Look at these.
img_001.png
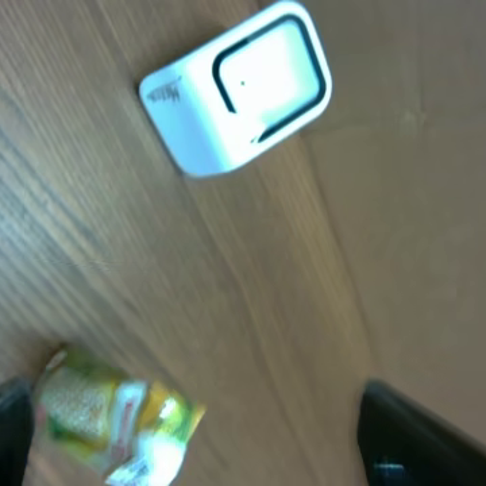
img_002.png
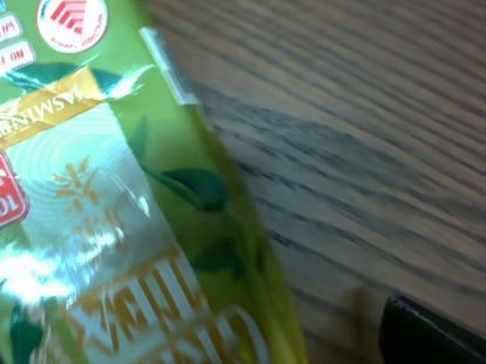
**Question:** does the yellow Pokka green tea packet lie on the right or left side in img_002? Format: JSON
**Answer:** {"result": "left"}

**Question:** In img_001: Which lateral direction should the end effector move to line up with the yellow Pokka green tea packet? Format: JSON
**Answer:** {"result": "left"}

